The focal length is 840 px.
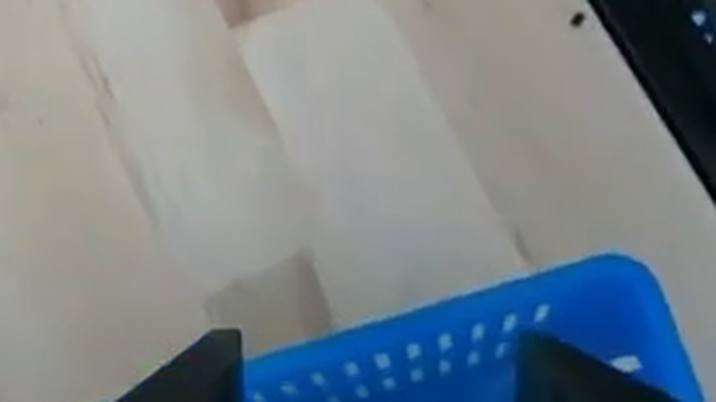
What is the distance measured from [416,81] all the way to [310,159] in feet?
0.12

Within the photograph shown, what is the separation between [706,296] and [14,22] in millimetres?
214

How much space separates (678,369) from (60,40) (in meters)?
0.19

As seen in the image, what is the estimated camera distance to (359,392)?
0.20 meters

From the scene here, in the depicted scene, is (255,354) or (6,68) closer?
(255,354)

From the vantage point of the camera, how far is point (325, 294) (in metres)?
0.23

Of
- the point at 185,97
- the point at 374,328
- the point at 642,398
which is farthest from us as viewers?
the point at 185,97

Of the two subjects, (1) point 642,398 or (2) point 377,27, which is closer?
(1) point 642,398

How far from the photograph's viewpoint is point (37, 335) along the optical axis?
0.23 m

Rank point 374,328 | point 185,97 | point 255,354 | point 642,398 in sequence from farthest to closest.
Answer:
1. point 185,97
2. point 255,354
3. point 374,328
4. point 642,398

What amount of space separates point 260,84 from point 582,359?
0.17 metres

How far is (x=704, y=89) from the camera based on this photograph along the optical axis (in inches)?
9.28

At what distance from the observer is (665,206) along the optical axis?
0.750 feet

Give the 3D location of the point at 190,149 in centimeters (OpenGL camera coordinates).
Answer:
(-4.9, 1.5, -24.0)

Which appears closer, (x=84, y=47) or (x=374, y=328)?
(x=374, y=328)

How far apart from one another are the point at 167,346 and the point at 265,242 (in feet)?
0.13

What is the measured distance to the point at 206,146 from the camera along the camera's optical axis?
24.0 cm

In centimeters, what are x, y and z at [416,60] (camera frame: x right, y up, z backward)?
(1.6, 4.0, -24.3)

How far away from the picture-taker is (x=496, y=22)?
0.805 feet

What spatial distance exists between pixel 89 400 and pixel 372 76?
0.12 metres

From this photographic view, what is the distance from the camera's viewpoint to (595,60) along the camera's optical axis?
9.47 inches

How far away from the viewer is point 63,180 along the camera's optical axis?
0.786 ft

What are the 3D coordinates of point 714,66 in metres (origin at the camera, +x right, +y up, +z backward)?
(0.095, 0.036, -0.233)
